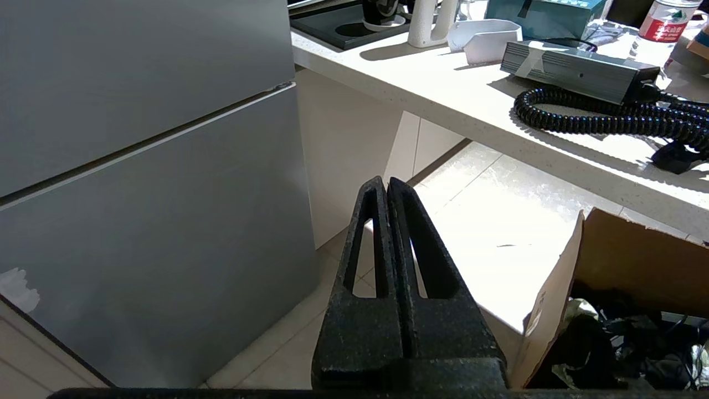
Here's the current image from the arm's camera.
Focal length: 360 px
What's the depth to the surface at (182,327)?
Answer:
0.746 meters
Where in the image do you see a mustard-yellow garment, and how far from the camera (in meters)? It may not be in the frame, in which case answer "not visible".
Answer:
not visible
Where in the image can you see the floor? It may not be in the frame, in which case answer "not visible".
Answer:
(487,221)
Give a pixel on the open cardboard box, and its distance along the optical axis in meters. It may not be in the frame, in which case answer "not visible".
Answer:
(609,260), 0.822 meters
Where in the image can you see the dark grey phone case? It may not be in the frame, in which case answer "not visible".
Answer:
not visible
